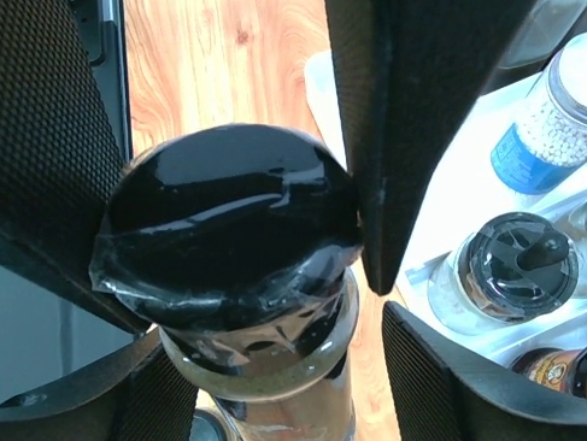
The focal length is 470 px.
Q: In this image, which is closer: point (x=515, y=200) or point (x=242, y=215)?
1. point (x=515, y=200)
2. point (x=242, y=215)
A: 2. point (x=242, y=215)
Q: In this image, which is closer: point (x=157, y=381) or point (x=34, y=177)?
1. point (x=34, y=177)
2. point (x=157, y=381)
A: 1. point (x=34, y=177)
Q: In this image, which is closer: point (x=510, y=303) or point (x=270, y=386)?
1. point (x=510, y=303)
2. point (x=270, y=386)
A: 2. point (x=270, y=386)
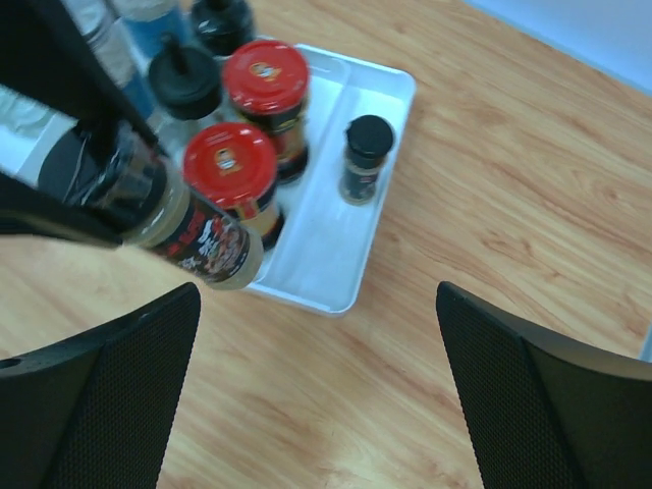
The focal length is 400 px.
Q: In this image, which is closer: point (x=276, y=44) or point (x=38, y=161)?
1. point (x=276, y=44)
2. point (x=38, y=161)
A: 1. point (x=276, y=44)
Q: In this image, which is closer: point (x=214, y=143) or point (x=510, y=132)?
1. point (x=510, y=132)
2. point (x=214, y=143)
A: 2. point (x=214, y=143)
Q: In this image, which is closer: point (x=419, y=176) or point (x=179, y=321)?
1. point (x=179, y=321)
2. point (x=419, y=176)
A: 1. point (x=179, y=321)
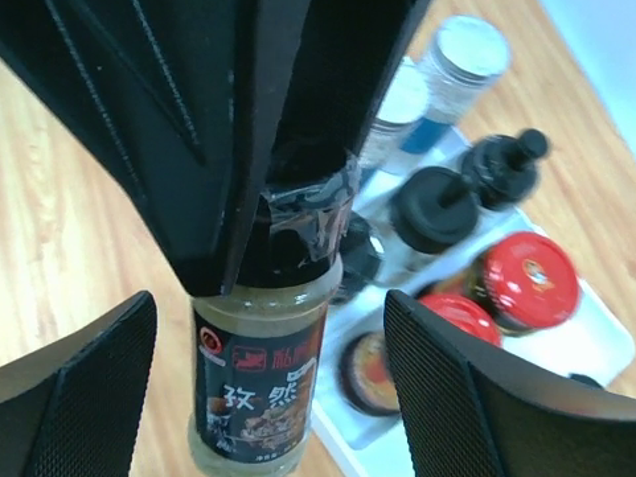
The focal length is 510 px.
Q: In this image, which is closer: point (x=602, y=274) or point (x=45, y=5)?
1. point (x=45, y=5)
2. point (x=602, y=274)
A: 1. point (x=45, y=5)
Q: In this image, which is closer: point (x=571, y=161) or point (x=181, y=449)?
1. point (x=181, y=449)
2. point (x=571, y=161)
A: 1. point (x=181, y=449)
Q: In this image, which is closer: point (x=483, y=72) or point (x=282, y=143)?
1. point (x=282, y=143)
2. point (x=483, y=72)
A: 1. point (x=282, y=143)
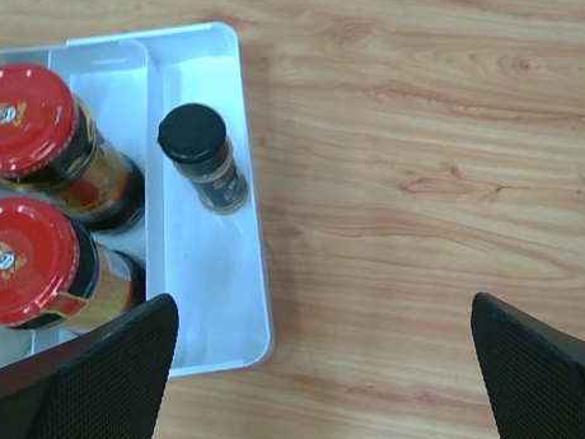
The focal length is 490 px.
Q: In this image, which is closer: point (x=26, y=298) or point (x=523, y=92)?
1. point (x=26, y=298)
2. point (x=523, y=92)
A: 1. point (x=26, y=298)
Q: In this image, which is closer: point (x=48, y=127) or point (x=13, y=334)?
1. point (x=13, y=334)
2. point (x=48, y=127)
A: 2. point (x=48, y=127)
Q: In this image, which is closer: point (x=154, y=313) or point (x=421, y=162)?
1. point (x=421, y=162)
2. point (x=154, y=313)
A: 2. point (x=154, y=313)
